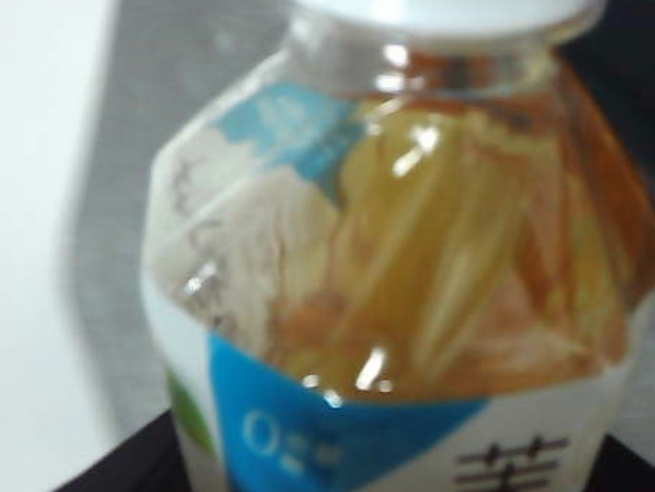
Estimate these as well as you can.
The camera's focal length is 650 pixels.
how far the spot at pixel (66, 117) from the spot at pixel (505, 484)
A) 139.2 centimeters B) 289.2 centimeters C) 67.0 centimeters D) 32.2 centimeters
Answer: C
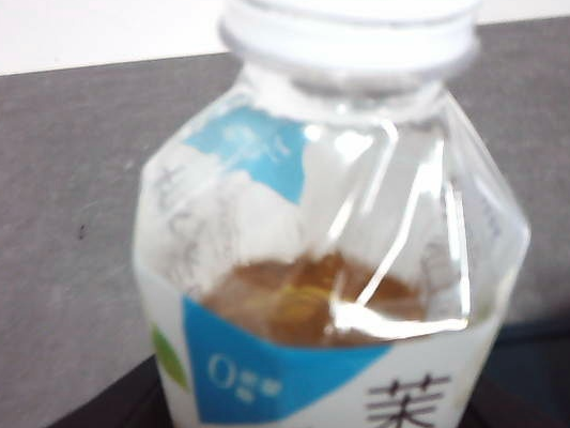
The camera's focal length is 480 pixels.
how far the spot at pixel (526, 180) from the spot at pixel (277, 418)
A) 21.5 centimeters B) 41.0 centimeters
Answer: B
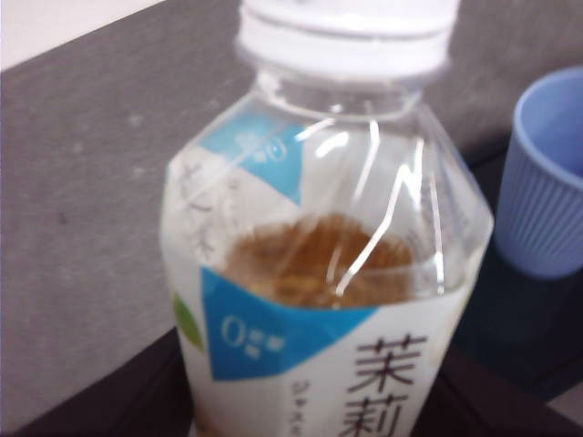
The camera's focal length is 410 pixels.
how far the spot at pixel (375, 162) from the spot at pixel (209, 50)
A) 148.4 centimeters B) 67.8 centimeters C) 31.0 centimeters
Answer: C
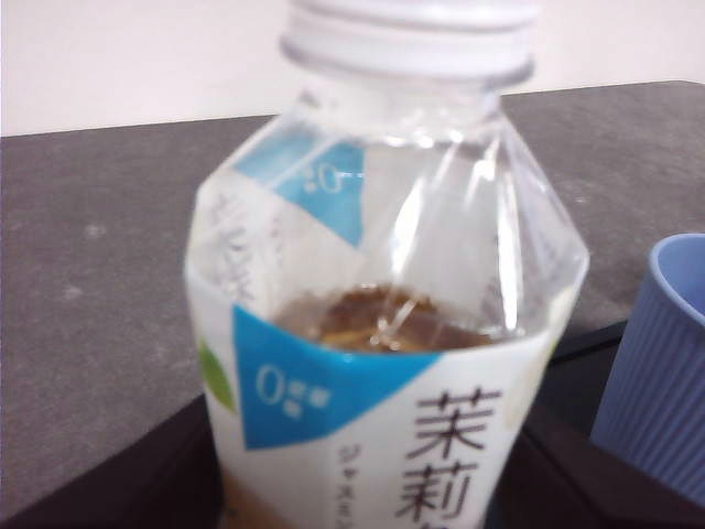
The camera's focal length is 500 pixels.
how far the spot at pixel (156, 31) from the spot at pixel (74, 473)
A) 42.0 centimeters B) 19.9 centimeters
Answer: A
